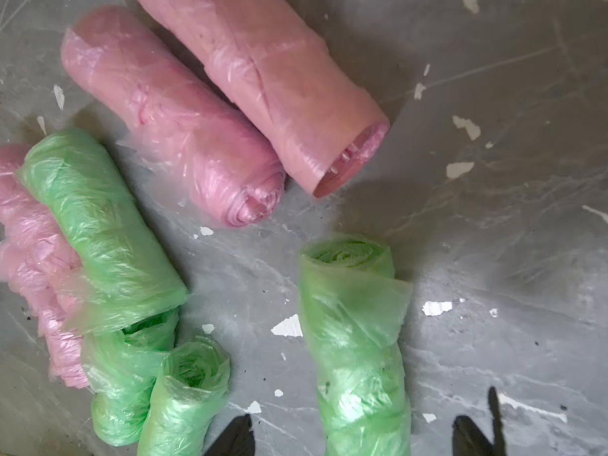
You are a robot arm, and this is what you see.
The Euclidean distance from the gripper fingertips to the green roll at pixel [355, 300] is 4cm.
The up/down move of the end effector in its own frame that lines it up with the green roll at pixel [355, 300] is 2cm up.
